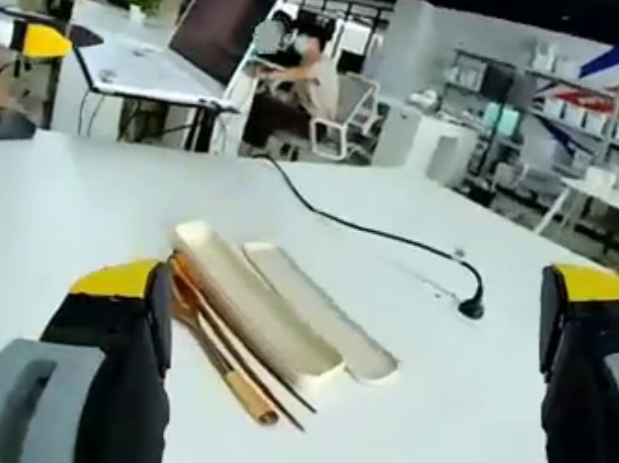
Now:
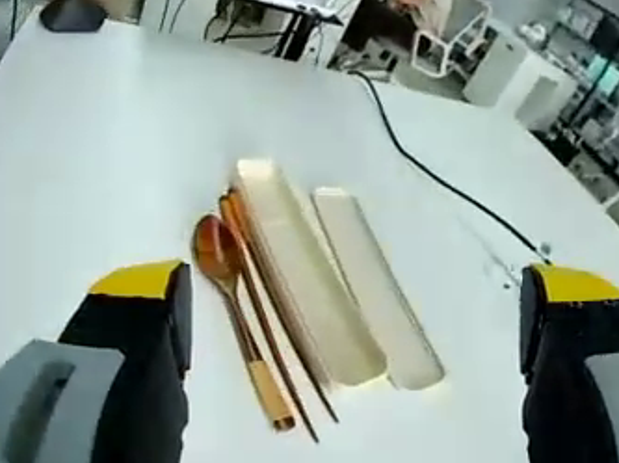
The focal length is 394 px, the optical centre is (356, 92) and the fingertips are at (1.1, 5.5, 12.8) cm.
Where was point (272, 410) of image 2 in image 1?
[253, 407]
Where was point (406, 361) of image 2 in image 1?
[360, 360]
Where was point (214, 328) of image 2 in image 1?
[186, 352]
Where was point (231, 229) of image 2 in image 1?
[183, 279]
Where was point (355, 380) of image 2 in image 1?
[318, 371]
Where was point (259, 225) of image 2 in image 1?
[207, 274]
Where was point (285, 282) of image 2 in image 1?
[238, 312]
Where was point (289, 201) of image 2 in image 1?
[228, 255]
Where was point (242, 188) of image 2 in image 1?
[185, 248]
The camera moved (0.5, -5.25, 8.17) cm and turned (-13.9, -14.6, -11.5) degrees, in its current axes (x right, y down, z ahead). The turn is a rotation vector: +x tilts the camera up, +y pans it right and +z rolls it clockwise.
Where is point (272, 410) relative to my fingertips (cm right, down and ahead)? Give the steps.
In image 1: (253, 407)
Lens distortion: too large to triangulate
Depth by eye ≈ 19.5 cm
Right of the camera ≈ -5.6 cm
Down from the camera ≈ 21.2 cm
From the fingertips = (right, down, depth) − fingertips = (-5.6, 21.2, 19.5) − (1.1, 5.5, 12.8) = (-6.7, 15.7, 6.7) cm
Would closing now pinch that exact spot? no
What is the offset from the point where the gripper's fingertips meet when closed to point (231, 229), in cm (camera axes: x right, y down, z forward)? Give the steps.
In image 1: (183, 279)
Lens distortion: too large to triangulate
Depth by eye ≈ 30.8 cm
Right of the camera ≈ -10.6 cm
Down from the camera ≈ 11.6 cm
From the fingertips = (right, down, depth) − fingertips = (-10.6, 11.6, 30.8) − (1.1, 5.5, 12.8) = (-11.7, 6.1, 18.0) cm
Would closing now pinch that exact spot? no
